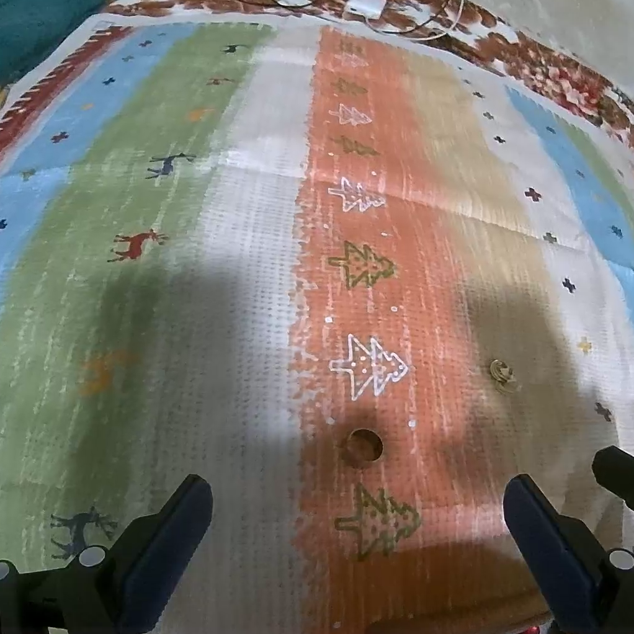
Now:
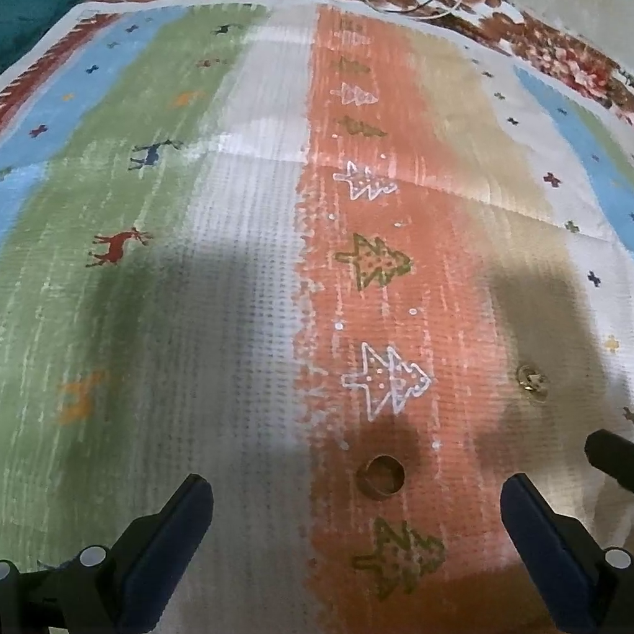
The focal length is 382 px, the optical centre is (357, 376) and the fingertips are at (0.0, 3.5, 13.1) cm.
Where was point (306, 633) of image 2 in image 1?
[292, 588]
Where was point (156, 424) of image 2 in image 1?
[168, 396]
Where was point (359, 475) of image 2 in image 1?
[342, 445]
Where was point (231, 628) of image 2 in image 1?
[224, 580]
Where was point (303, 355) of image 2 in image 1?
[297, 343]
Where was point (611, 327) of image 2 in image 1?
[585, 330]
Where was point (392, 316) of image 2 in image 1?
[376, 312]
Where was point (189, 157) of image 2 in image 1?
[201, 169]
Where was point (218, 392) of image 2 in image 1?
[223, 371]
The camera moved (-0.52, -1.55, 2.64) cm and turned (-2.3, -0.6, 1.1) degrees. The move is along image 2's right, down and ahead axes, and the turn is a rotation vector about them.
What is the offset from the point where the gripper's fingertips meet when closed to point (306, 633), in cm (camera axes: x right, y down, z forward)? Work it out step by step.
Match in image 1: (292, 588)
Lens distortion: too large to triangulate
Estimated depth ~ 13.0 cm
Right of the camera ~ -2.1 cm
Down from the camera ~ 10.5 cm
From the fingertips = (right, down, depth) - fingertips = (-2.1, 10.5, 13.0) - (0.0, 3.5, 13.1) = (-2.1, 7.0, -0.1) cm
Between the fingers? no
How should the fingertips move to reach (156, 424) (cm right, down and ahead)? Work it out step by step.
Match in image 1: (168, 396)
Lens distortion: large, but it mostly cancels out here
Without the rotation = (168, 396) rotated by (2.3, 0.6, -1.1) degrees = (173, 384)
Parallax in y = 384 - 424 = -40 px
Pixels from centre = 384 - 376 = 8 px
Depth = (focal length * move down - pixels from centre * move ahead) / parallax = (382 * (-1.55) - 8 * 2.64) / (-40) = (-592.1 - 21.12) / (-40) = -613.22 / (-40) = 15.3 cm
Right of the camera ~ -9.0 cm
Down from the camera ~ 2.1 cm
From the fingertips = (right, down, depth) - fingertips = (-9.0, 2.1, 15.3) - (0.0, 3.5, 13.1) = (-9.0, -1.4, 2.2) cm
Between the fingers? no
